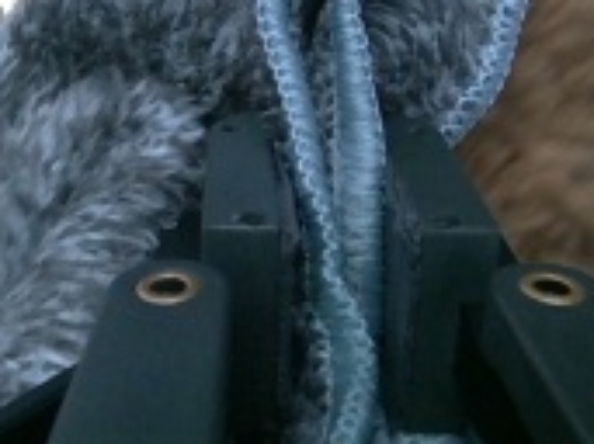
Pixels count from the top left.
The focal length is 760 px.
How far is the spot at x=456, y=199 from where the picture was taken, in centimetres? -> 8.8 centimetres.
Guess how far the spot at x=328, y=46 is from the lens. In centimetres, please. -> 10.6 centimetres.
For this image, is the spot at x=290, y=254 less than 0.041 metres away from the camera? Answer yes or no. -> No.
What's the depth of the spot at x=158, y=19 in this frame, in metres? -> 0.117 metres.
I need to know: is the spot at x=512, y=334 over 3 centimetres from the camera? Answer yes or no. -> Yes.
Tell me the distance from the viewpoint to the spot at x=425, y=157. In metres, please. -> 0.098 metres.
